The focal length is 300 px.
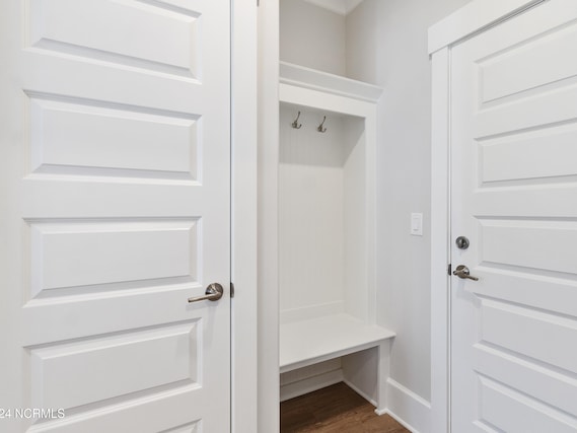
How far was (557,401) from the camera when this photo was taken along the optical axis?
3.73ft

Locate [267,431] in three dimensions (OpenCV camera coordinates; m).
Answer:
(-0.09, 0.91, 1.29)

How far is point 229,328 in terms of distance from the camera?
3.93 feet

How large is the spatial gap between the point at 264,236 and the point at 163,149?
506 millimetres

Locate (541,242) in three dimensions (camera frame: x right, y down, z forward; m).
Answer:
(1.01, 0.11, 1.18)

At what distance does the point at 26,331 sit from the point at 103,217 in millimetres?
389

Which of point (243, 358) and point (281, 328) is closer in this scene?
point (243, 358)

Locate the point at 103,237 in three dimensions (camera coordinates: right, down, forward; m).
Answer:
(-0.60, 0.07, 1.02)

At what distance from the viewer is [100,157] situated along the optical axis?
1014 millimetres

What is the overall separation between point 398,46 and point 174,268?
1830mm

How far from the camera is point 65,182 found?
3.19ft

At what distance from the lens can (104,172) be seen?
102cm

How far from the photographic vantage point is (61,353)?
38.5 inches

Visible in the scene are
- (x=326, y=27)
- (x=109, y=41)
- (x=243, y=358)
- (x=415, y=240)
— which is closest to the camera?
(x=109, y=41)

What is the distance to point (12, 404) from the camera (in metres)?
0.92

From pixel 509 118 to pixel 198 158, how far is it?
1.31 m

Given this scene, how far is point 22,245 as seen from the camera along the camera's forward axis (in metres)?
0.93

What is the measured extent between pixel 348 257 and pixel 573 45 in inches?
63.9

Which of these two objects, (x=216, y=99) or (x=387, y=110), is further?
(x=387, y=110)

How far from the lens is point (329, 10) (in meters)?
2.27

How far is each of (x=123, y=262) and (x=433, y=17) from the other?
194 cm

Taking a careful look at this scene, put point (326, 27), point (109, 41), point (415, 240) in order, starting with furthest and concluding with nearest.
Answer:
point (326, 27)
point (415, 240)
point (109, 41)
